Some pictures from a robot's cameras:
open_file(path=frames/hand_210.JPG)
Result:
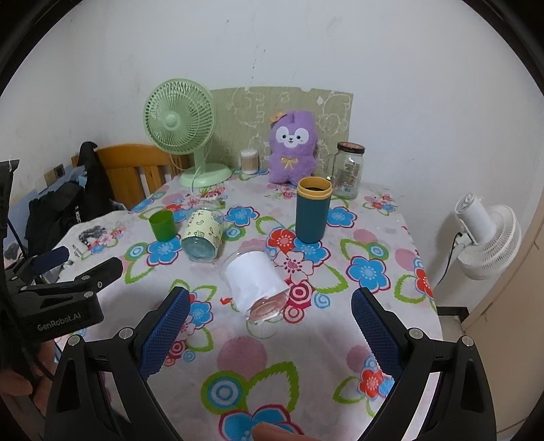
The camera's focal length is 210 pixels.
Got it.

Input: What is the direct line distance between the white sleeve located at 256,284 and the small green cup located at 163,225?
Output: Approximately 9.6 inches.
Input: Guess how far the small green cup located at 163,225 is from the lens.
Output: Approximately 14.4 inches.
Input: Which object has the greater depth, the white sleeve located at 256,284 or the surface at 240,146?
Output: The surface at 240,146.
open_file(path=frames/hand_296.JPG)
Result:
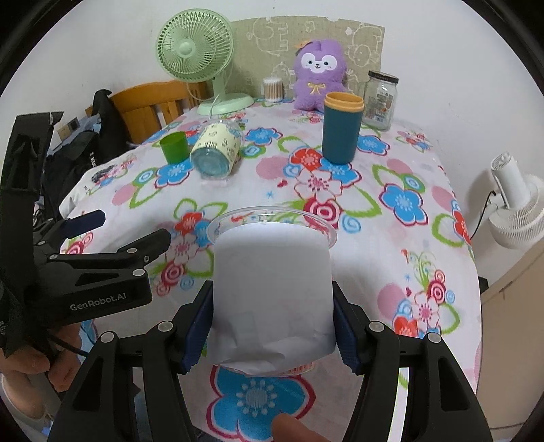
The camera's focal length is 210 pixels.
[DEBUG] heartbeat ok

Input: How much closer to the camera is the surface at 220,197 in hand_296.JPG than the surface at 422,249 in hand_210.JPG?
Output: 16.8 inches.
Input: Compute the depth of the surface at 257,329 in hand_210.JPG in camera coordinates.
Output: Approximately 9.7 inches.
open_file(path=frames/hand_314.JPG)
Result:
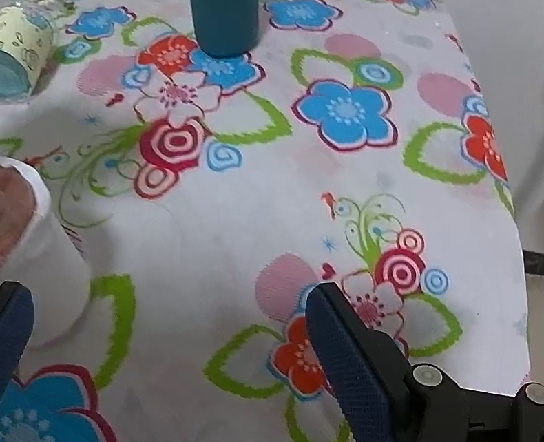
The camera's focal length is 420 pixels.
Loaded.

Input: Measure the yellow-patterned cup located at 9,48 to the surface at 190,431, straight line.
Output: Approximately 11.9 inches.
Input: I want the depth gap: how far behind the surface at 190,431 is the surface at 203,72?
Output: Approximately 6.5 inches.
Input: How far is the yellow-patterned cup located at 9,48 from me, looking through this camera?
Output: Approximately 10.5 inches.
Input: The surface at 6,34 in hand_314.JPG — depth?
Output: Approximately 10.6 inches.
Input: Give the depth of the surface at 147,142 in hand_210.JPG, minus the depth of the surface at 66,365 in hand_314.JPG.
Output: 21.0 inches.
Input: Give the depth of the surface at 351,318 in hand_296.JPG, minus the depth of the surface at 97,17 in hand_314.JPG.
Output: -12.7 inches.
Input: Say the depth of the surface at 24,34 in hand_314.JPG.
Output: Approximately 11.1 inches.
